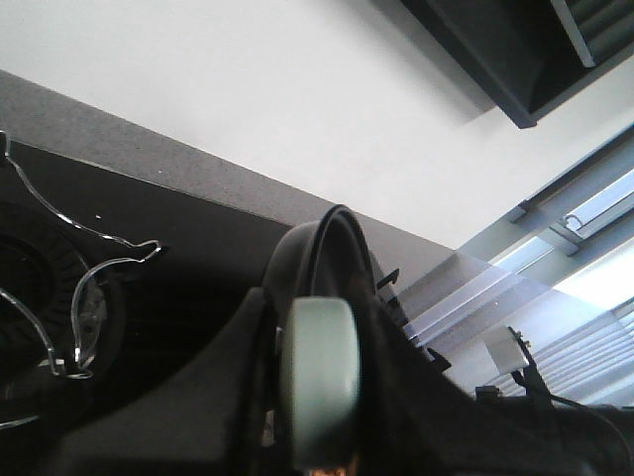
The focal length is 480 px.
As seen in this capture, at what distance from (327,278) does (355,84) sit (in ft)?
1.635

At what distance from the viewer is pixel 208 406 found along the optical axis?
6.6 centimetres

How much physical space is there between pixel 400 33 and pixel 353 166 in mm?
244

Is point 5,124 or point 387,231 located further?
point 387,231

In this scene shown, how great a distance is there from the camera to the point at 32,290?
323 mm

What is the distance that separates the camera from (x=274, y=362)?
10.0cm

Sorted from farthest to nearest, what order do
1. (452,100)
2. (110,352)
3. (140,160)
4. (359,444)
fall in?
(452,100) → (140,160) → (110,352) → (359,444)

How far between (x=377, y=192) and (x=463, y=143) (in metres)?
0.173

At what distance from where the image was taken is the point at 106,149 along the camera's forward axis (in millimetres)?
516

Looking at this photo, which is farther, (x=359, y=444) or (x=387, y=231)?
(x=387, y=231)

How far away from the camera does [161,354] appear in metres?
0.396

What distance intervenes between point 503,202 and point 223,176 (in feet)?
2.370

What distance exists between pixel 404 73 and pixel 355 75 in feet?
0.253

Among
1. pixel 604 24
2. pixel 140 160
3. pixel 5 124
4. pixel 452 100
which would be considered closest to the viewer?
pixel 5 124

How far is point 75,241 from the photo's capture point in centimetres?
39.7

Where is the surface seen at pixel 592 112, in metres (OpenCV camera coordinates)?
(0.526, -0.198, 0.937)

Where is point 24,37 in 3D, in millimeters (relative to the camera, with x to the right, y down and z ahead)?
(-275, -168, 459)

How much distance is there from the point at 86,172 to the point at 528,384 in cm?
43.3

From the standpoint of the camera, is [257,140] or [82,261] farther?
[257,140]

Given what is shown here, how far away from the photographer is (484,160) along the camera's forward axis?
0.937m

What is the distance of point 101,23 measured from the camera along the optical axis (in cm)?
47.3

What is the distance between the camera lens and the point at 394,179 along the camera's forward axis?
879 millimetres

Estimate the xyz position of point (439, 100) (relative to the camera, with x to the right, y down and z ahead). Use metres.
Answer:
(0.186, -0.176, 0.744)
